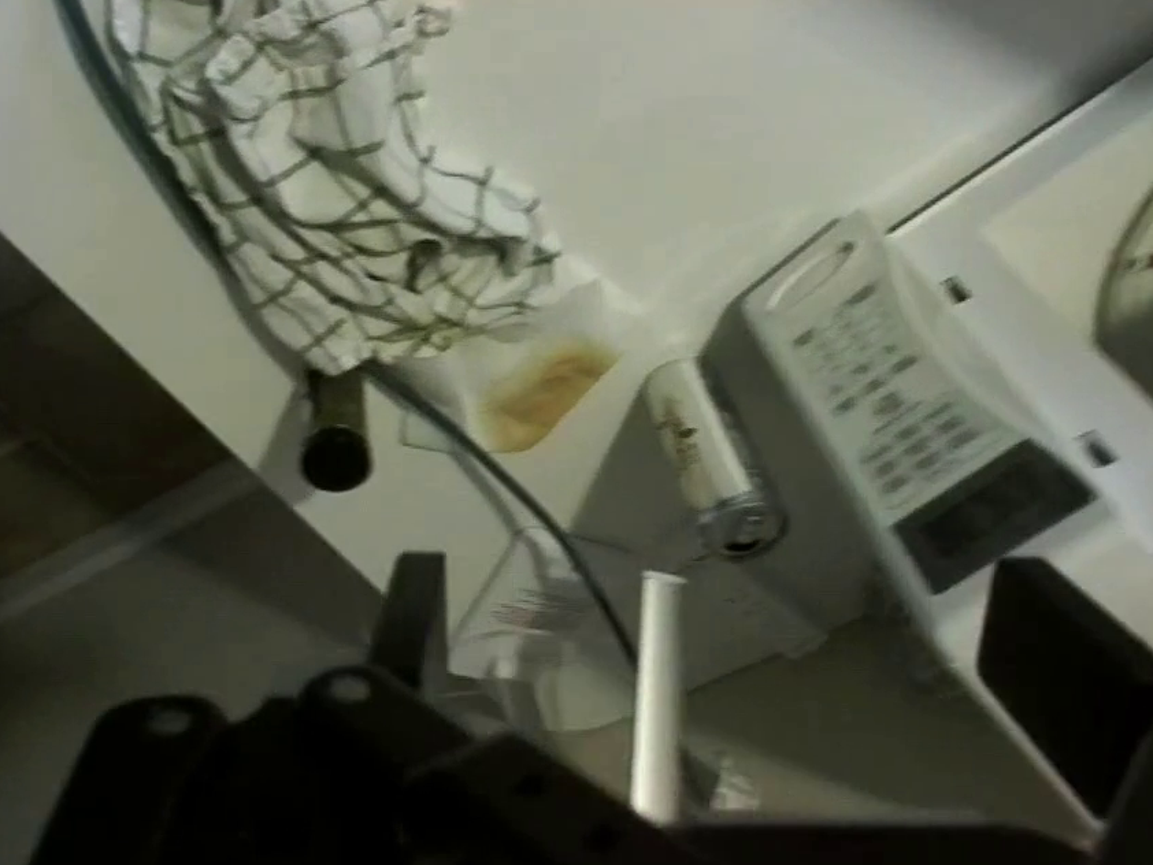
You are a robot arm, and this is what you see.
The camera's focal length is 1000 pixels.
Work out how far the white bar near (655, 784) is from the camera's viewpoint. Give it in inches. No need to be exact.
Estimated at 25 in.
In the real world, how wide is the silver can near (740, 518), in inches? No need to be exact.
That'd be about 2 in.
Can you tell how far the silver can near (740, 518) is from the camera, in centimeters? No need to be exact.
Depth: 61 cm.
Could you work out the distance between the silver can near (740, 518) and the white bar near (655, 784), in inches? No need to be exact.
It comes to 7 in.
